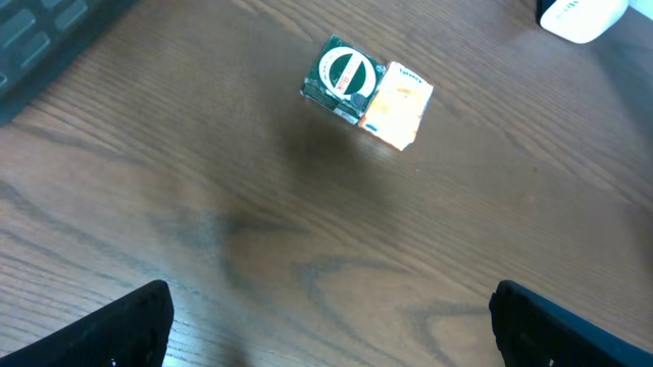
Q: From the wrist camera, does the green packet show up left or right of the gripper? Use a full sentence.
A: Relative to the end effector, the green packet falls on the right.
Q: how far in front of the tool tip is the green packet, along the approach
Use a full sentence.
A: The approach depth from the fingertips to the green packet is about 24.9 centimetres.
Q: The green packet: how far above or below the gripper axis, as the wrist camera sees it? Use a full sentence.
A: The up/down move of the end effector in its own frame that lines it up with the green packet is 2.7 centimetres up.
